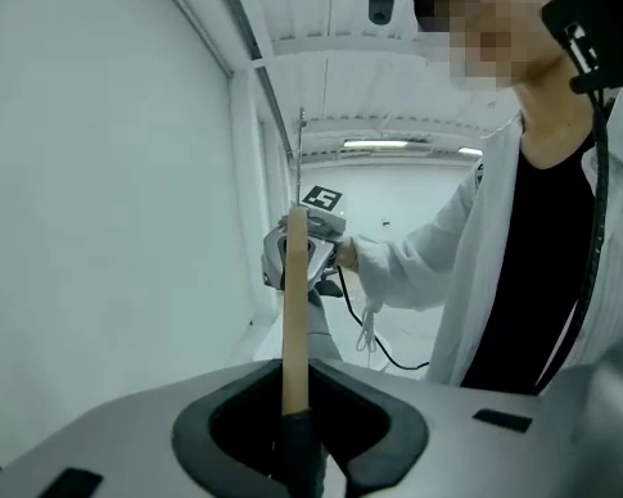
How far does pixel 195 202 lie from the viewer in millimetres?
818

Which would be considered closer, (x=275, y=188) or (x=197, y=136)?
(x=197, y=136)

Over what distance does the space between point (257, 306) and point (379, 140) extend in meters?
3.354

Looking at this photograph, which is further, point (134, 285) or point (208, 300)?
point (208, 300)

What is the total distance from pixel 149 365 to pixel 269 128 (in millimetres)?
2691

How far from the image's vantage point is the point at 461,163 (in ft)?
14.432

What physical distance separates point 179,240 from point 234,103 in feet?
4.211

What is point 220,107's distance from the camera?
3.636ft

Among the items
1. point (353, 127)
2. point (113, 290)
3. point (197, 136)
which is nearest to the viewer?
point (113, 290)

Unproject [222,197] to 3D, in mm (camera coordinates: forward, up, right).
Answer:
(1134, 337, -552)

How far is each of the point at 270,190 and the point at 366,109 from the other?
1.991 m

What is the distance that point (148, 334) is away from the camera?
0.446 meters

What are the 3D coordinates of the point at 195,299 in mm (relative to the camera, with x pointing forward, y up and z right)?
(746, -219, -508)

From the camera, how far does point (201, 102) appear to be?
0.855m

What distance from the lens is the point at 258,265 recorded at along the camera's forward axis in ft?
4.789

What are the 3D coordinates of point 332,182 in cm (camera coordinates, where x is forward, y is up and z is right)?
(464.8, 161.6, 51.0)

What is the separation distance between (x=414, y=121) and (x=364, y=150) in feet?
4.521

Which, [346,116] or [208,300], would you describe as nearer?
[208,300]

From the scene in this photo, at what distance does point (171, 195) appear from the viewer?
0.642 metres

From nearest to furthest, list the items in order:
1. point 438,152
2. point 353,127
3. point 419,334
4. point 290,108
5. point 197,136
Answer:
point 197,136 → point 419,334 → point 290,108 → point 353,127 → point 438,152

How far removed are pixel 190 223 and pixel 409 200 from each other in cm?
515.7

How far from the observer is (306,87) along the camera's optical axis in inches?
80.48

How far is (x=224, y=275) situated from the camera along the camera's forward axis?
3.460 feet
